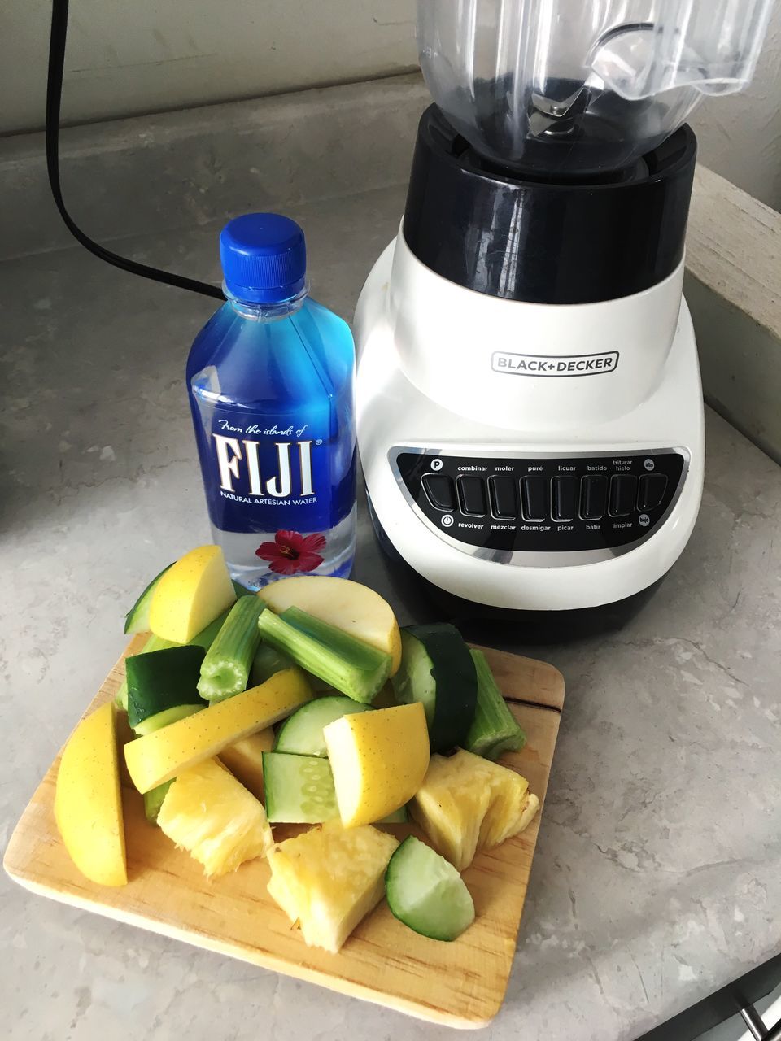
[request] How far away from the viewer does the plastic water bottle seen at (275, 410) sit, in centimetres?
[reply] 64.9
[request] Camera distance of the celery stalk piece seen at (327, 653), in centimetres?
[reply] 60.9
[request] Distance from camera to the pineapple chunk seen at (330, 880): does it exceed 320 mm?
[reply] yes
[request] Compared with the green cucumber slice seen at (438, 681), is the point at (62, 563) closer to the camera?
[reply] no
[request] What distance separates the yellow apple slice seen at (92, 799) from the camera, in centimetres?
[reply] 58.5
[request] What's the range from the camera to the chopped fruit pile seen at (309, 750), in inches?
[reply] 23.4
